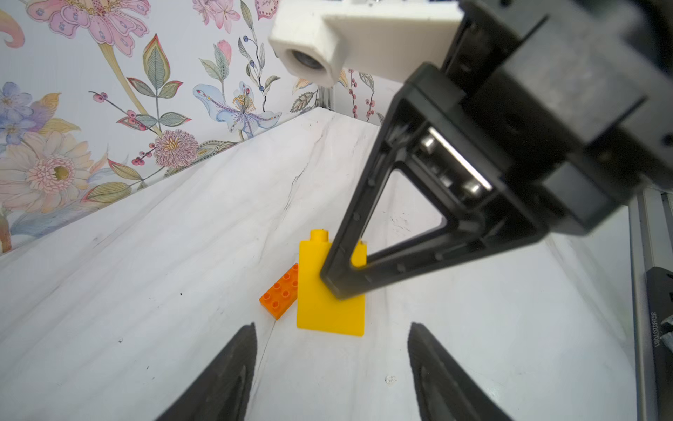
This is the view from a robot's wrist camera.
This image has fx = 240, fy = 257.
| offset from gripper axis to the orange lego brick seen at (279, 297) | Left: 7 centimetres / down: 13 centimetres. |
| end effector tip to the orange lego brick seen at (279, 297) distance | 21 centimetres. |
